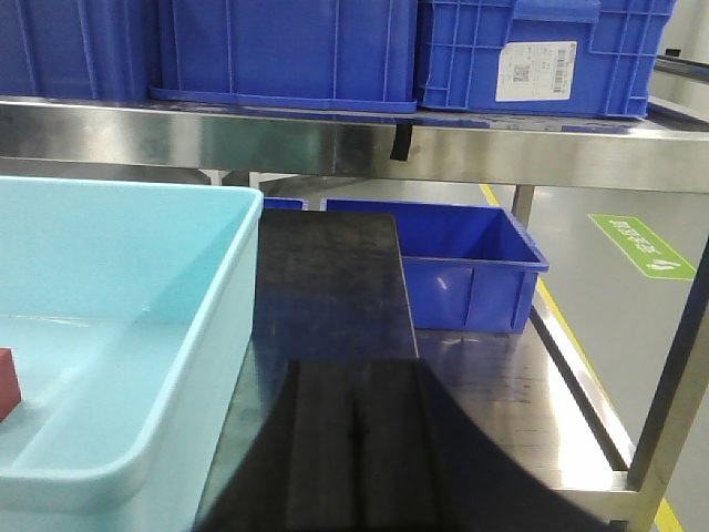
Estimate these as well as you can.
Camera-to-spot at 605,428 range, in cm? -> 89.2
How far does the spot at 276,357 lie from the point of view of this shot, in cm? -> 35.6
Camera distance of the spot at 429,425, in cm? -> 8.9
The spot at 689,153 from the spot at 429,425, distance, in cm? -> 60.1
